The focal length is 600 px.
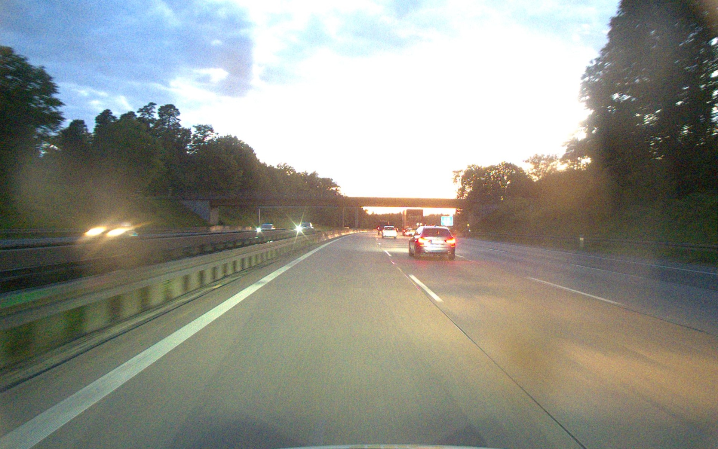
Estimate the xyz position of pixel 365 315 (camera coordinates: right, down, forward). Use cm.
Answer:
(1, 148, 989)

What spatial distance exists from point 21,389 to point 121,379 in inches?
32.5

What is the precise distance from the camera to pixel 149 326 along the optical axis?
855 cm

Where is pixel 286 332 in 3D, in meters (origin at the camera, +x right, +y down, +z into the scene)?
(-1.07, 1.45, 8.27)

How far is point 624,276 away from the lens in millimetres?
18843

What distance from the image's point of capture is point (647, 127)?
6153 centimetres

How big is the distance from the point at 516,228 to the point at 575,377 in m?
73.0

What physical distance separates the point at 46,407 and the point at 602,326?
758 cm

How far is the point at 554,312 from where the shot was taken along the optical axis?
1067 centimetres

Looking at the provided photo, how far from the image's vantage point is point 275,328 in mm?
8529

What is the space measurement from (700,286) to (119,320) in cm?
1442

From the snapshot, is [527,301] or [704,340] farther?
[527,301]

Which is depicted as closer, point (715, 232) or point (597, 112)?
point (715, 232)

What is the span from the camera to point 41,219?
58027 millimetres

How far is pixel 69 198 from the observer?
235ft

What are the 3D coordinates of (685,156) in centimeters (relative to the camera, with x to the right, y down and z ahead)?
(3169, -601, 5965)

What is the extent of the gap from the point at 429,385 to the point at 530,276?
13.4 meters

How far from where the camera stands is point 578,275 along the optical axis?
18896 mm

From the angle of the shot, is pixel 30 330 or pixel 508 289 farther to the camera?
pixel 508 289

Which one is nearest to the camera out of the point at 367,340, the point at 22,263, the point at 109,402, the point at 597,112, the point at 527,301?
the point at 109,402

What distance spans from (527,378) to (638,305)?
703 cm

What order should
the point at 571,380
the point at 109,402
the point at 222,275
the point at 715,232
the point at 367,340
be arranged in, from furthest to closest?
the point at 715,232 > the point at 222,275 > the point at 367,340 > the point at 571,380 > the point at 109,402

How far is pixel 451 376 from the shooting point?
6.02 m
